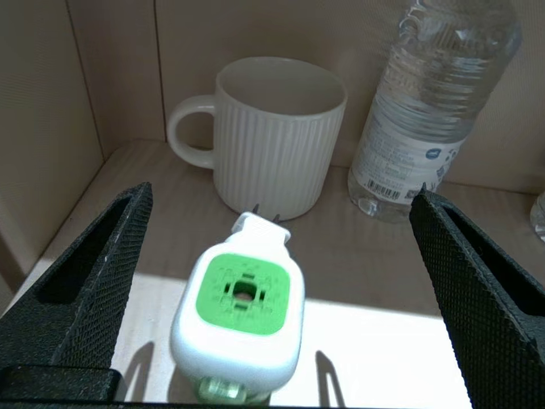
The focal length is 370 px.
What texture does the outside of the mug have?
The mug has vertical ribs running down its outside.
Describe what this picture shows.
A white device with a green panel sits between two dark gripper fingers, with a white mug and a clear water bottle behind it on a pale wooden surface.
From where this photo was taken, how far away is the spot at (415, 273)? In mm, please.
About 277 millimeters.
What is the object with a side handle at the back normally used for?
Holding drinks
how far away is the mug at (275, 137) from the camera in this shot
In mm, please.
About 248 millimeters.
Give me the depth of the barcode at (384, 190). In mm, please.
About 295 millimeters.
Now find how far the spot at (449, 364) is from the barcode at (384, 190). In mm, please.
About 130 millimeters.
